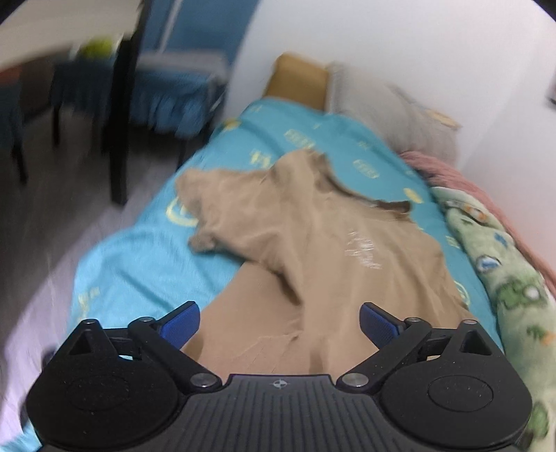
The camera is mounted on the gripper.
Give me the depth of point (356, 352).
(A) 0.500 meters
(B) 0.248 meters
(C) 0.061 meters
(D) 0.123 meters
(B) 0.248 meters
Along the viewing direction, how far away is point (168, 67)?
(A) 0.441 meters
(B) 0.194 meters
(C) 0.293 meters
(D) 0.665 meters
(D) 0.665 meters
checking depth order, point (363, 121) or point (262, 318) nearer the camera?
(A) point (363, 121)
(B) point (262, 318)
(B) point (262, 318)
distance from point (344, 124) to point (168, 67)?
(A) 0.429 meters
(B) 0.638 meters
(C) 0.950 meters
(B) 0.638 meters
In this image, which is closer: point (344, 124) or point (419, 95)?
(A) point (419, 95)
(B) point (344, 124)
(B) point (344, 124)
